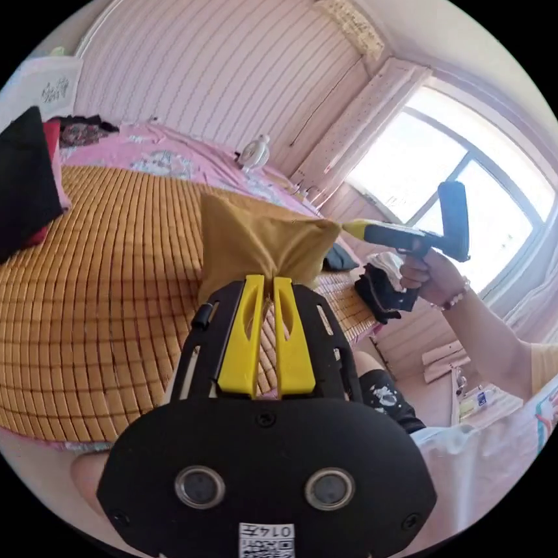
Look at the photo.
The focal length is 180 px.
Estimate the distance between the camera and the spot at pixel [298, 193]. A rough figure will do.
145 cm.
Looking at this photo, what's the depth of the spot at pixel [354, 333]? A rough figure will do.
63 cm.
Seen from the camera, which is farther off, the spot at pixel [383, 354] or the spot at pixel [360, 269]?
The spot at pixel [383, 354].
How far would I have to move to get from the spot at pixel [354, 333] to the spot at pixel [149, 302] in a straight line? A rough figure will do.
64 cm.
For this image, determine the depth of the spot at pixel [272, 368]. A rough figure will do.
36 cm.
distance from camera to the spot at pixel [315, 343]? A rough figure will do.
8 cm.
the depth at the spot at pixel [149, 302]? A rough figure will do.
30 cm.
